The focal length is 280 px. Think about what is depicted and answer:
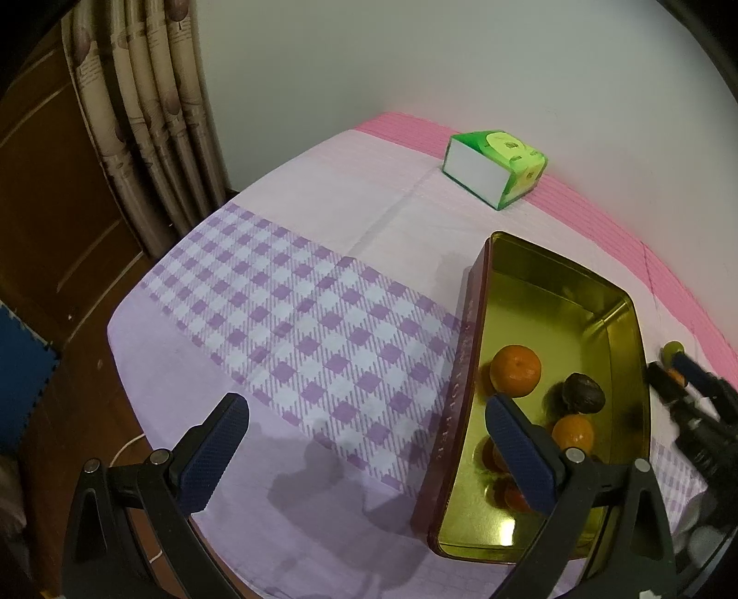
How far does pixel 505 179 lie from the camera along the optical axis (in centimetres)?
27.4

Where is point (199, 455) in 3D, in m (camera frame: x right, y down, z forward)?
(-0.050, 0.042, 0.066)

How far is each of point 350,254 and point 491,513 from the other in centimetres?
23.7

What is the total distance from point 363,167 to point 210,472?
0.357m

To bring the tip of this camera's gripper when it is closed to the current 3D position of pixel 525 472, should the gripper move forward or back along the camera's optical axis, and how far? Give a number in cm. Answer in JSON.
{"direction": "back", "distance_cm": 6.1}

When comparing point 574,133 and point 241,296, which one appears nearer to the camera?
point 241,296

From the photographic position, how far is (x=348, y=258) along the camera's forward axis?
24.6 centimetres

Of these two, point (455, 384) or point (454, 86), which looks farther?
point (454, 86)

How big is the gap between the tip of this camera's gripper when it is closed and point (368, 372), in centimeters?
6.3

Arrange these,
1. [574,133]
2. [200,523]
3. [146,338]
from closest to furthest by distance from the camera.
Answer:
[200,523] < [146,338] < [574,133]

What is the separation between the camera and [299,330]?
207 mm

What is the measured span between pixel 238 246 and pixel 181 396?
0.485 ft

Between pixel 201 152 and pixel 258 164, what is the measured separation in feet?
0.781

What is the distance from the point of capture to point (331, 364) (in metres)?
0.195

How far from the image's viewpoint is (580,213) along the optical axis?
1.127 ft

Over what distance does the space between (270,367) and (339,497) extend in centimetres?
10.1

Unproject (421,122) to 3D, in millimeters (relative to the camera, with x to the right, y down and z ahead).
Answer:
(103, -360, 443)

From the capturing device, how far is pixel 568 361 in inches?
8.13

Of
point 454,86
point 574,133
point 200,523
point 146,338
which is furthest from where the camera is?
point 454,86

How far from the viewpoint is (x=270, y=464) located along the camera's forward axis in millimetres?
157

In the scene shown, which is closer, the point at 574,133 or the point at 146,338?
the point at 146,338

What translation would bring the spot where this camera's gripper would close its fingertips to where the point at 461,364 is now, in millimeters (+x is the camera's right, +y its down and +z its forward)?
(61, -2, 44)

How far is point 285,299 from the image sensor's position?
8.69 inches

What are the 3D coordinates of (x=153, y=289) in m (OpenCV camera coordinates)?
(-0.207, -0.023, 0.217)

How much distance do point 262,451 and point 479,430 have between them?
147 mm

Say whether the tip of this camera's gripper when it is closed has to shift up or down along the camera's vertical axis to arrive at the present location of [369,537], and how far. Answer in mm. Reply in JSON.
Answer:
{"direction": "down", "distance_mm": 104}

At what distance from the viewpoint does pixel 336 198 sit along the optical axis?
29.3 cm
